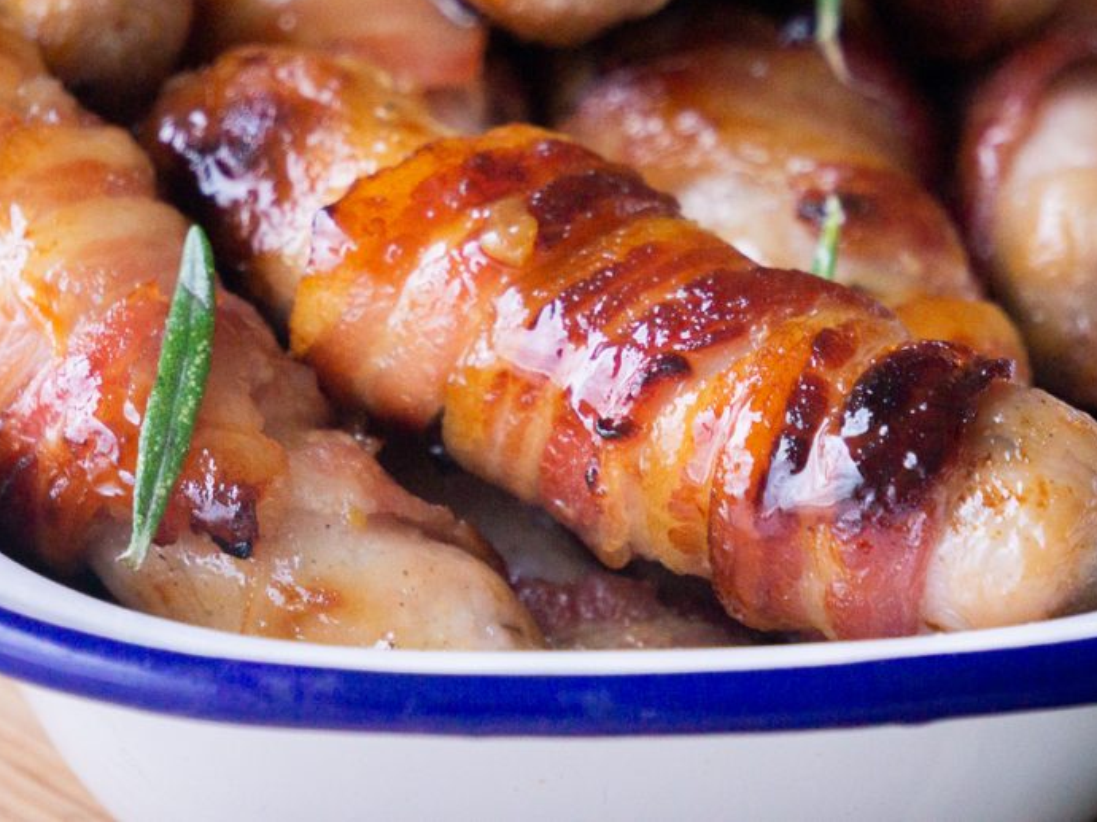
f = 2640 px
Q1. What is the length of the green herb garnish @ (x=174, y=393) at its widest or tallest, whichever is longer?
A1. Around 2.3cm, longest side.

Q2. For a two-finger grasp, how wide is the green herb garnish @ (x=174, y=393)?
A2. roughly 0.3cm

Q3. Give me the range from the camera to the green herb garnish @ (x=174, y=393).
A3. Looks like 18.4cm.

